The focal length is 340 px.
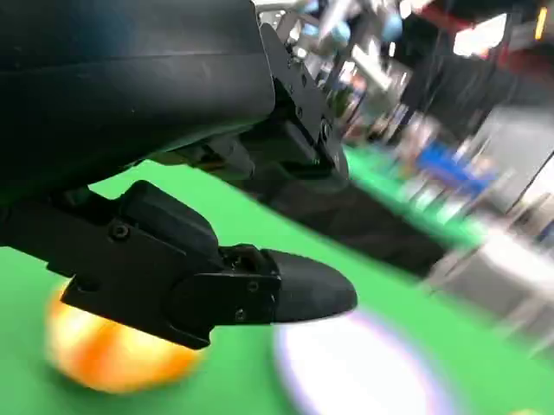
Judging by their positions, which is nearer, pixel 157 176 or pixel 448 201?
pixel 157 176

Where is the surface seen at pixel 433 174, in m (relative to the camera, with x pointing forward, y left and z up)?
(1.115, -0.497, 0.114)

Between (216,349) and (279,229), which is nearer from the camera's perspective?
(216,349)

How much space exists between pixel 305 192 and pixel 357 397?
813 mm

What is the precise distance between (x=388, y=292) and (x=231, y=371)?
329 mm

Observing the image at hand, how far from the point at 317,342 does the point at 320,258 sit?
20.2cm

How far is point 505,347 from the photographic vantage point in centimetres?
54.3

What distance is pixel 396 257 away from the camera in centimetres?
110.8

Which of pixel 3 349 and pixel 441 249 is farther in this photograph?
pixel 441 249

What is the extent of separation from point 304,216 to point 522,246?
2.803ft

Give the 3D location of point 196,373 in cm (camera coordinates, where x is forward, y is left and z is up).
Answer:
(25.8, 6.4, -12.6)

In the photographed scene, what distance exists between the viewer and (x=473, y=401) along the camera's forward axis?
0.378 m

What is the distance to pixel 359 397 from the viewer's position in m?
0.301

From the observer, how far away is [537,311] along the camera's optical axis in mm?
1186

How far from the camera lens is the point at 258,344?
314mm

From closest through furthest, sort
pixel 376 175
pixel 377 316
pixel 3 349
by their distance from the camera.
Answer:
pixel 3 349 < pixel 377 316 < pixel 376 175

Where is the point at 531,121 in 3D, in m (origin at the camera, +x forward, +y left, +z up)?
(2.437, -1.809, 0.636)

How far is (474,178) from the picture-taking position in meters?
1.090

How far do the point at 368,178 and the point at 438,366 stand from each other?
0.681 metres

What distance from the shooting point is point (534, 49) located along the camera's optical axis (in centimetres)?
234.5

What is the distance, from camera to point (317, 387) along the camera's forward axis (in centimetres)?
28.8

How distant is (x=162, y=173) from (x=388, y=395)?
0.434m

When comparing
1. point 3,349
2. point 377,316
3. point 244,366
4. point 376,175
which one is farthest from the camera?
point 376,175
